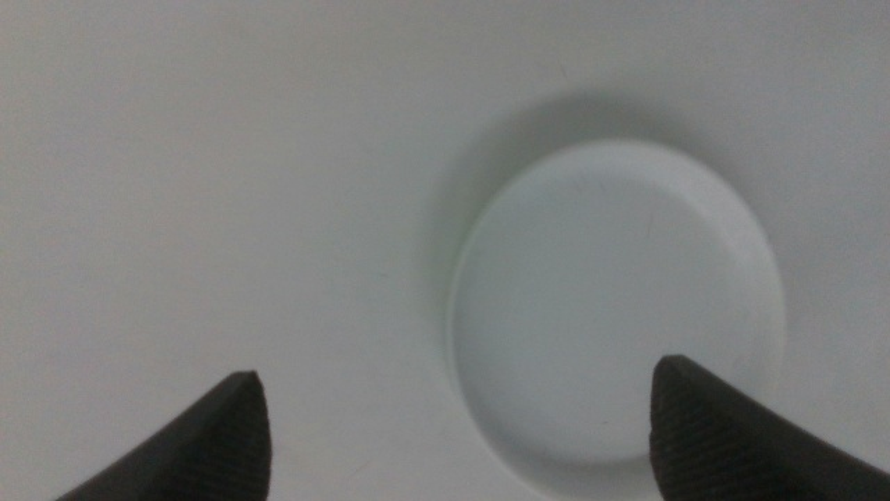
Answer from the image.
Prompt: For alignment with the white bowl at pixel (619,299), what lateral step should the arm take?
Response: 9.1 cm to the right

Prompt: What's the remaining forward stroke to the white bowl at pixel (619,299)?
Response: about 20.7 cm

